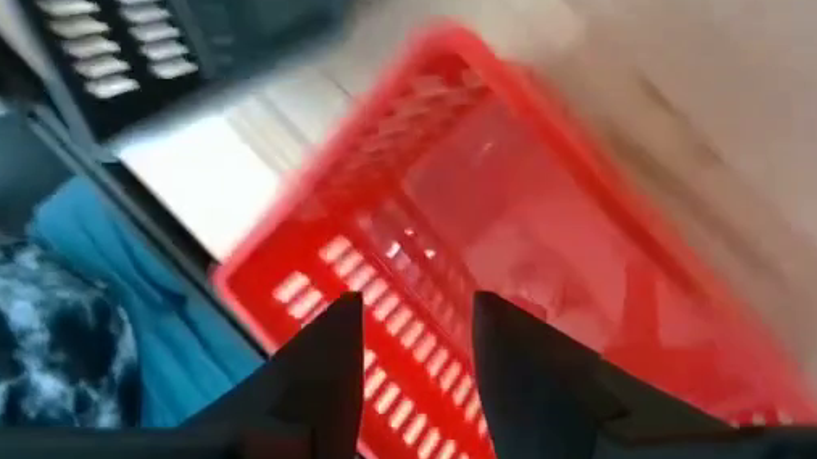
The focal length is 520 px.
[request] Where is the red basket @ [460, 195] vertically relative to where my hand is pointing, in the wrist camera image? [millimetres] Reply in plain English.
[reply] Offset is 6 mm up.
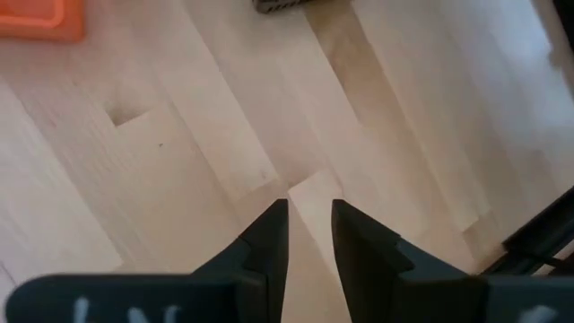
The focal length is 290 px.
[request] Where is the orange basket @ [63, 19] vertically relative to where my hand is pointing, in the wrist camera image? [millimetres] Reply in plain English.
[reply] Offset is 77 mm up.
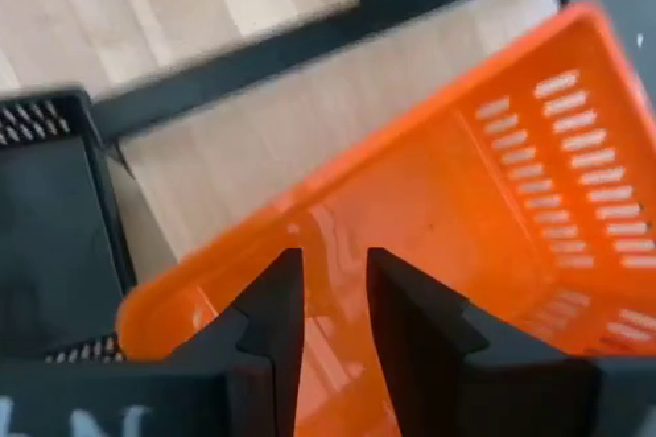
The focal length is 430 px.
[request] Where is the black basket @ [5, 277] vertically relative to where my hand is pointing, in the wrist camera image? [millimetres] Reply in plain English.
[reply] Offset is 77 mm down.
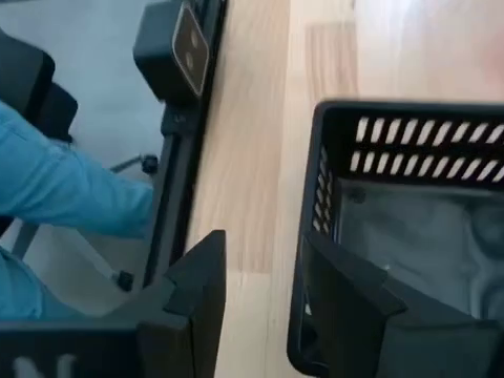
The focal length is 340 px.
[request] Where is the black basket @ [486, 147] vertically relative to where my hand is pointing, in the wrist camera image? [millimetres] Reply in plain English.
[reply] Offset is 19 mm up.
